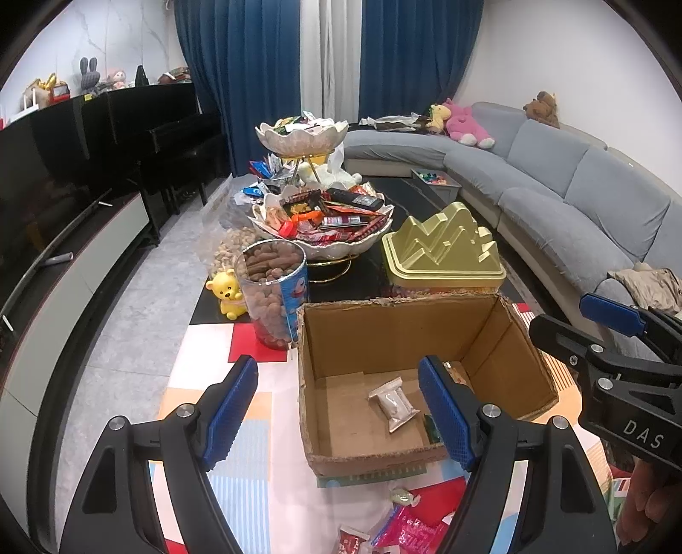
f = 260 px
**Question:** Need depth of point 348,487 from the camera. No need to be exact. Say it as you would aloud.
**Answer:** two hundred forty-three millimetres

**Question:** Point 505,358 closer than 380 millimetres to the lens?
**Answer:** yes

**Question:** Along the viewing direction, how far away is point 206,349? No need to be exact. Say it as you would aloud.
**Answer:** three hundred eighty-seven millimetres

